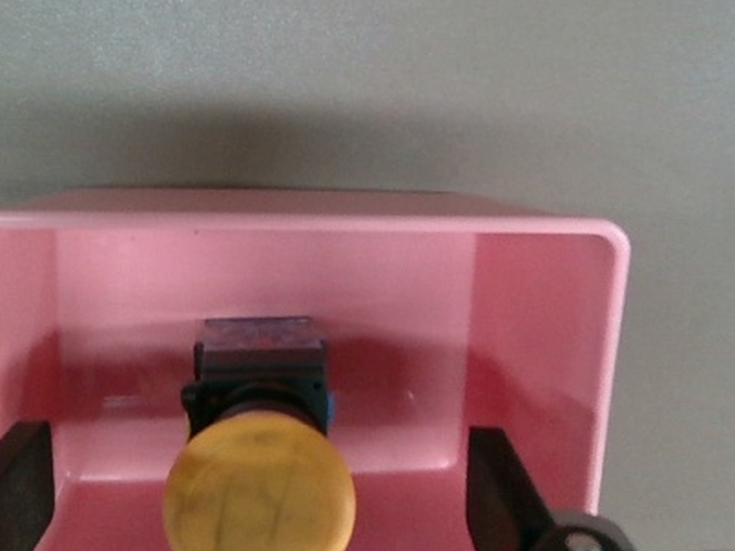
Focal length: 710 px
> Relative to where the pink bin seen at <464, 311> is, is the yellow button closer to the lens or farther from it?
closer
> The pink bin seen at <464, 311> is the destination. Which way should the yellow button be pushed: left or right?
right
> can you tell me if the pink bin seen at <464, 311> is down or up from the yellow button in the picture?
up
